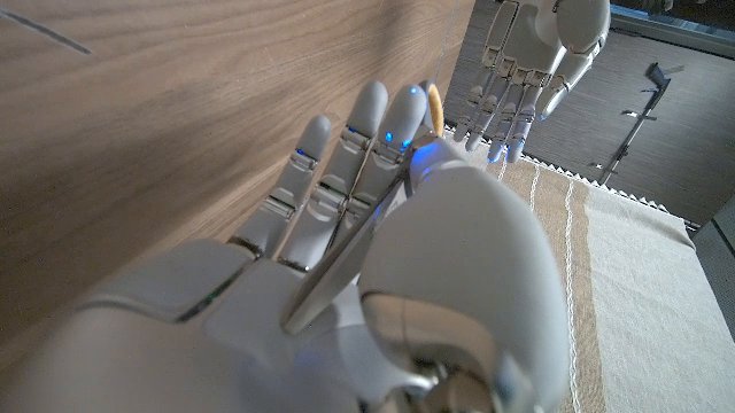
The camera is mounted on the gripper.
- depth reading for point (445, 52) (cm): 61.8
- point (123, 132) camera range (cm): 13.1
- range delta point (300, 44) minus point (109, 227) (cm): 6.9
- point (184, 32) depth estimate (cm): 13.7
